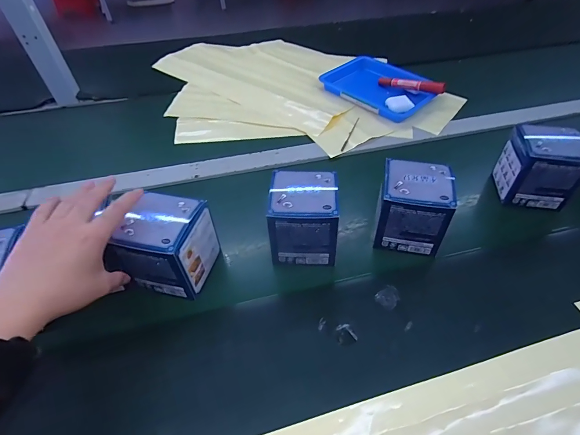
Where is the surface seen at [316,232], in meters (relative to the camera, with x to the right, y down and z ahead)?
(0.030, 0.017, 0.378)

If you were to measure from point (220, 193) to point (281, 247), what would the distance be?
0.618 ft

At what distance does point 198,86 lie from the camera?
74.3cm

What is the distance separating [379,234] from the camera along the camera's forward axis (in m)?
0.425

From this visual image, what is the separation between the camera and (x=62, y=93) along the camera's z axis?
69.8 cm

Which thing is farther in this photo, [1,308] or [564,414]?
[564,414]

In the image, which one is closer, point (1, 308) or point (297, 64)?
point (1, 308)

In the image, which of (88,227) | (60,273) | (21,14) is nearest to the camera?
(60,273)

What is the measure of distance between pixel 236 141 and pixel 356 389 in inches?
18.13

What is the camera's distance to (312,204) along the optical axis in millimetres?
374

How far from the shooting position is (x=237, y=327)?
0.402m

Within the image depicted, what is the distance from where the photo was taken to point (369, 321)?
0.367 metres

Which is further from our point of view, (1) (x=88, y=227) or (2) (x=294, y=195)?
(2) (x=294, y=195)

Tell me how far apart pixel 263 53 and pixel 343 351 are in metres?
0.743

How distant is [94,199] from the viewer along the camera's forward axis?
32.6cm

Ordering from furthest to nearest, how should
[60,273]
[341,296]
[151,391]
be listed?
[341,296] → [151,391] → [60,273]

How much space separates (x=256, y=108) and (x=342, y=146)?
20.1 centimetres

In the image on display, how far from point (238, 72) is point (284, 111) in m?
0.200

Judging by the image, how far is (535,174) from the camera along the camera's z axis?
0.436 meters

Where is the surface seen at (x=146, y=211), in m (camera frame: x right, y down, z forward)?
(-0.158, -0.006, 0.375)

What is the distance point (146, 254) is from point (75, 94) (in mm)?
556

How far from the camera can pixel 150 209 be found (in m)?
0.378

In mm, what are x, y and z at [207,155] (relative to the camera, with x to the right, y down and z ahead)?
(-145, -111, 601)
